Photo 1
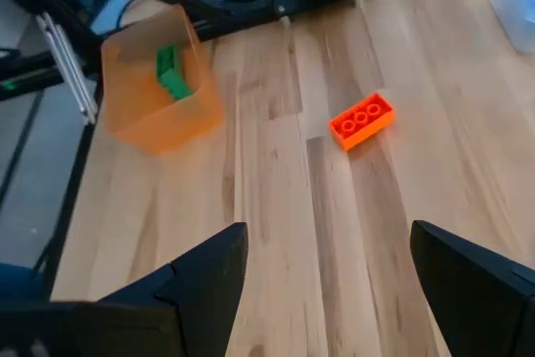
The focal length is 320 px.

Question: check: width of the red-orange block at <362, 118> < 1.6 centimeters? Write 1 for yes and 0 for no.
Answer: 0

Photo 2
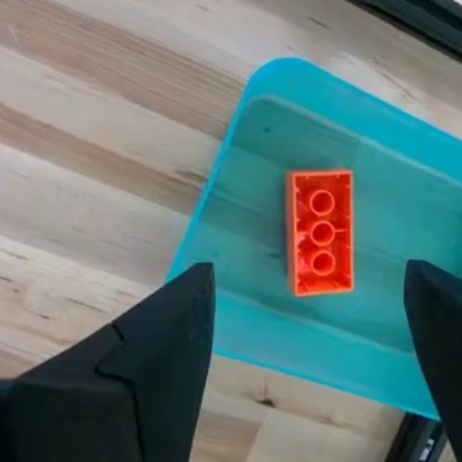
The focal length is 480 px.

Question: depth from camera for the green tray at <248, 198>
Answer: 26.3 centimeters.

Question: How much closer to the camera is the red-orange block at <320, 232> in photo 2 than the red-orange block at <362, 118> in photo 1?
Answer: 8.5 centimeters.

